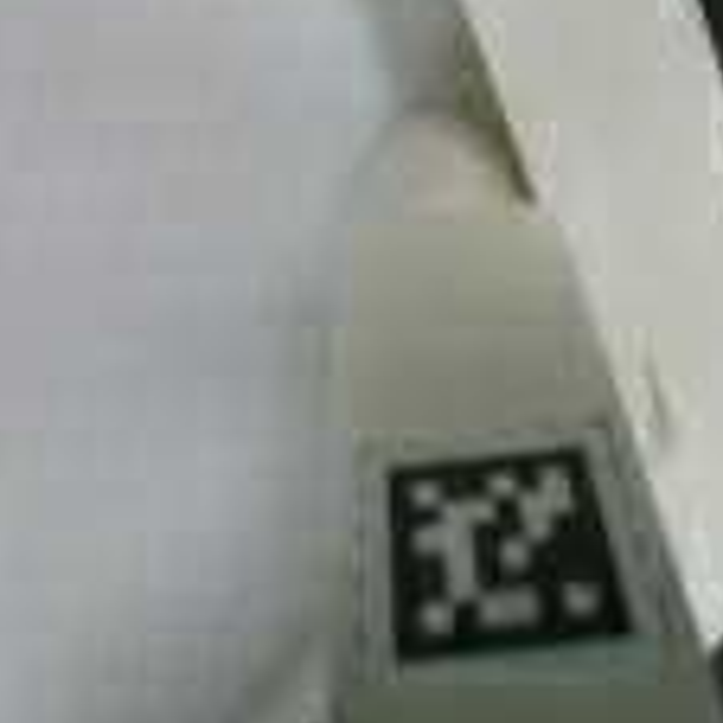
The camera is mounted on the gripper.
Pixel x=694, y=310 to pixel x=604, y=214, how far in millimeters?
~17 mm.
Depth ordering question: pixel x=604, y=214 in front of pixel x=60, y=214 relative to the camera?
Yes.
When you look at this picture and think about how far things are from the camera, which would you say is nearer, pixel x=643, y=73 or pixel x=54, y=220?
Pixel x=643, y=73.
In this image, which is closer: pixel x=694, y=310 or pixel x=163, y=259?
Pixel x=694, y=310.
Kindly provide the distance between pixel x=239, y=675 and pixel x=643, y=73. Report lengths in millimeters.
~96 mm.
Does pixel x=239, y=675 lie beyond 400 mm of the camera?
No.
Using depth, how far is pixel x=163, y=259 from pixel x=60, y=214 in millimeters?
~16 mm.
